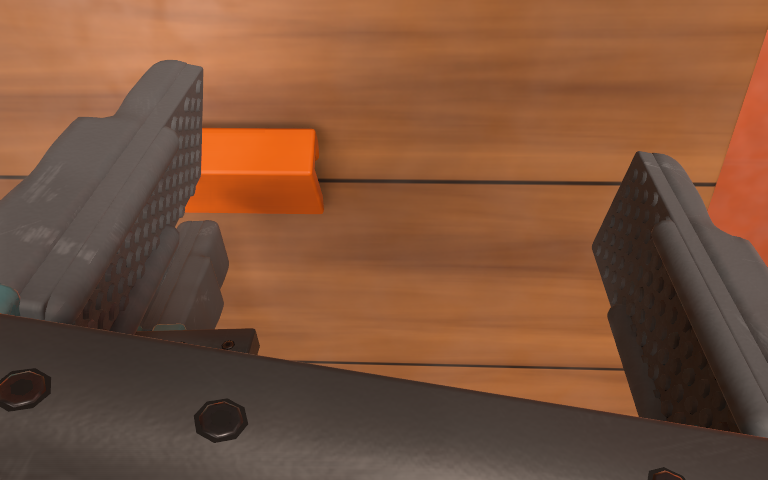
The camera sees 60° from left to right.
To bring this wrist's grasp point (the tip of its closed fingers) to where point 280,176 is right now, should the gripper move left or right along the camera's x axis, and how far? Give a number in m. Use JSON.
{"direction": "left", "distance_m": 0.057}

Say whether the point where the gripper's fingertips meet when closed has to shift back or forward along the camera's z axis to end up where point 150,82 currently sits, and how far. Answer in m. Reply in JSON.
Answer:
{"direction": "back", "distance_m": 0.023}

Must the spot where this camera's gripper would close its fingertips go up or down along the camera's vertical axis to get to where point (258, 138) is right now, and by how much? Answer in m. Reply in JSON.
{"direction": "up", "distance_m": 0.032}

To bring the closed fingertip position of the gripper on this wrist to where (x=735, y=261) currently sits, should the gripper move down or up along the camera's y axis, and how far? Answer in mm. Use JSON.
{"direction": "down", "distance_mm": 21}

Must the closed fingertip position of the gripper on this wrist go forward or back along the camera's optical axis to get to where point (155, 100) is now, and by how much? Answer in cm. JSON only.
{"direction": "back", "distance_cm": 2.8}

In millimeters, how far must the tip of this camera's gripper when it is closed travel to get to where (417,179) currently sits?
198

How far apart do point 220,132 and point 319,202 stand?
62 millimetres

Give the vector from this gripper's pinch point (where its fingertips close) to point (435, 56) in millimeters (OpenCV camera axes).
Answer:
(17, -67, 157)

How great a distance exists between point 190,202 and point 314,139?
0.264 ft

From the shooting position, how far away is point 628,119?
0.324 m

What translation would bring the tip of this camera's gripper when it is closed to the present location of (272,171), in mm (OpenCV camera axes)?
(-60, -15, 170)

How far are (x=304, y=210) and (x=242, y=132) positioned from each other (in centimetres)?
5.6

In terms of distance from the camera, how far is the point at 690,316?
0.357 ft

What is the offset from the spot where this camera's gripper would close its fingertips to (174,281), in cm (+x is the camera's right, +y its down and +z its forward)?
(-9.6, 3.5, 13.4)

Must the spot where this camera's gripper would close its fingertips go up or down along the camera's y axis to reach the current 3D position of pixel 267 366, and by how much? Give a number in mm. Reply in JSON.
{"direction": "down", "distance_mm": 30}

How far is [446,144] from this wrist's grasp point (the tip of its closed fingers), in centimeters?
18.9

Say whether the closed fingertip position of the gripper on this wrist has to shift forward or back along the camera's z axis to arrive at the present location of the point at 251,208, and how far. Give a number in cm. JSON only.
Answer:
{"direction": "forward", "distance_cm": 21.0}

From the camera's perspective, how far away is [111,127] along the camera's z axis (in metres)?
0.113

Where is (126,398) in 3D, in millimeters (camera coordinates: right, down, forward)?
(-23, 14, 61)

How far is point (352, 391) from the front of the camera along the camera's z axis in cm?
6.6
